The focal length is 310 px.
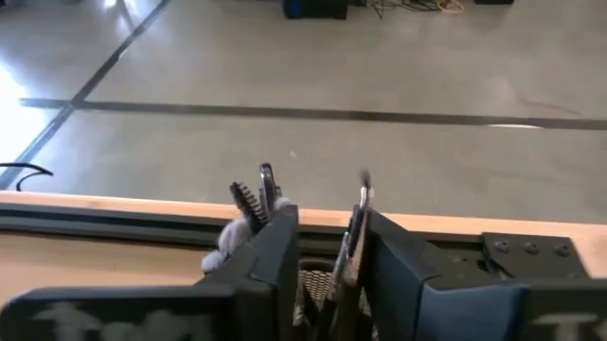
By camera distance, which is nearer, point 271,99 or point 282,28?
point 271,99

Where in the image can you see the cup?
(318,285)

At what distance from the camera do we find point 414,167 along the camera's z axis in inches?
55.13

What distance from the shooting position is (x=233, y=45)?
206.6cm

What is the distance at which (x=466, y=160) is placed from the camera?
1.419 meters

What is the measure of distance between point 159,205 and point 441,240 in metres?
0.224

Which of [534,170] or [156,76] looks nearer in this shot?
[534,170]

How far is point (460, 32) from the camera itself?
2157mm

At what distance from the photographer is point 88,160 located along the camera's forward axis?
4.717 feet

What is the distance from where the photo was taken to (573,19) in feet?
7.381

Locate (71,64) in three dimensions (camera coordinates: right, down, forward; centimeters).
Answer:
(-146.9, -65.9, 195.1)

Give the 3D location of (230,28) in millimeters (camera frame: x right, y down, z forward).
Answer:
(-508, -1003, 2215)

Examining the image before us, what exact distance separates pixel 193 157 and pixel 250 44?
1.015 meters

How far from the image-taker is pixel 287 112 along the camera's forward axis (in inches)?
64.65

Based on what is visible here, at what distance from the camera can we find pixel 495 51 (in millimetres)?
1999

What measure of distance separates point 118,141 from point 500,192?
178.2 centimetres

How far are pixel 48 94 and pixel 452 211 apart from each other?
2.218m

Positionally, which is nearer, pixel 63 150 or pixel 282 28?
pixel 63 150
